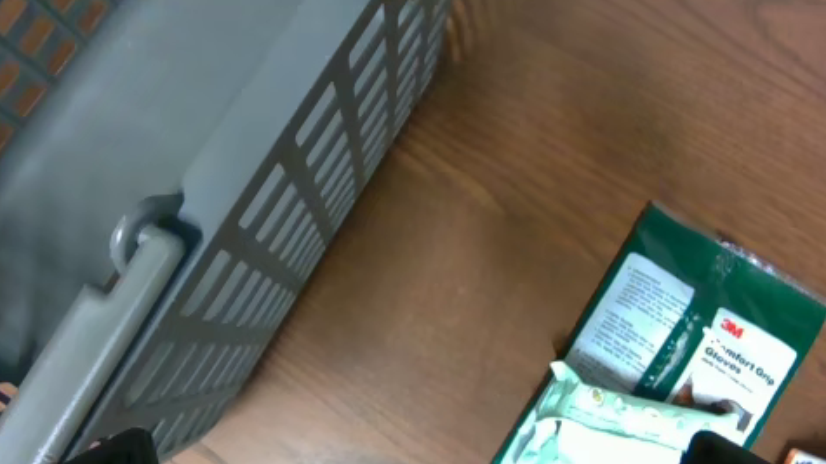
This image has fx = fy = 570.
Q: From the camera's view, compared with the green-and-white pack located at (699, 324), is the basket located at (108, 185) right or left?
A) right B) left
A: B
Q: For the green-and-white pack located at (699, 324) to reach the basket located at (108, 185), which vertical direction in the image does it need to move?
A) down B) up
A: B
